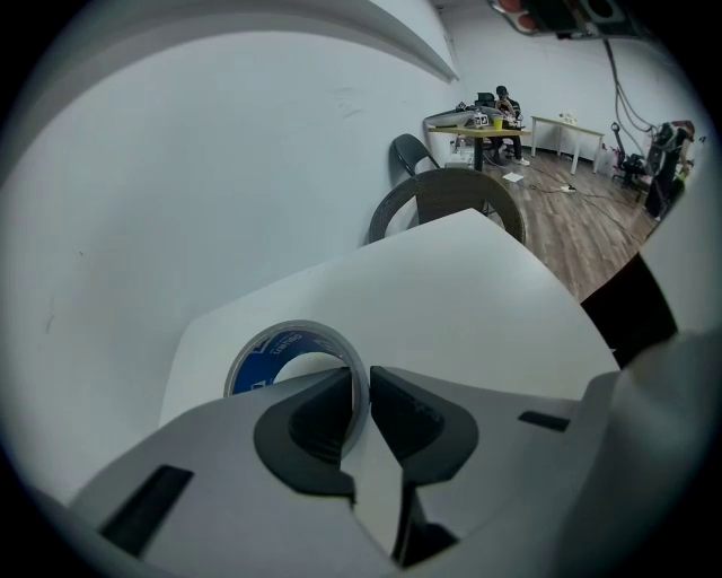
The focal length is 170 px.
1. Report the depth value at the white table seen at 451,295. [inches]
Close to 5.8 inches.
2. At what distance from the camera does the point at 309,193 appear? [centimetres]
It's 46.5 centimetres away.
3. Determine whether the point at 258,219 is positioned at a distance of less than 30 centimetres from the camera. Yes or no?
no
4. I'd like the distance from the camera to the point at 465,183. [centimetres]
Roughly 50.9 centimetres from the viewpoint.
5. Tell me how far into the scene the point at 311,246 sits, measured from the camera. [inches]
Its depth is about 20.6 inches.
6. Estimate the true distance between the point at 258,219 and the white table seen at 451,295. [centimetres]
They're about 44.1 centimetres apart.
